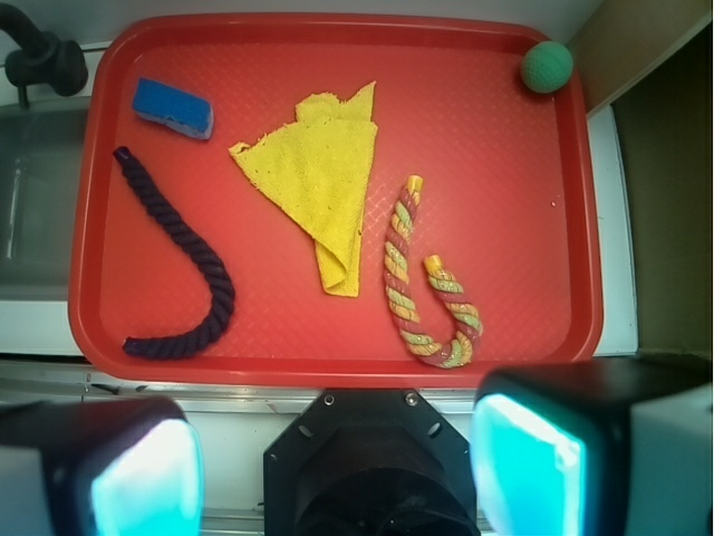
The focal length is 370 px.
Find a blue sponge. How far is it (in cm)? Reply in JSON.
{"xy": [174, 108], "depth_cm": 28.1}
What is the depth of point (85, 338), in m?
0.262
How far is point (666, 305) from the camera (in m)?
0.263
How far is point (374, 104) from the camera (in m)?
0.297
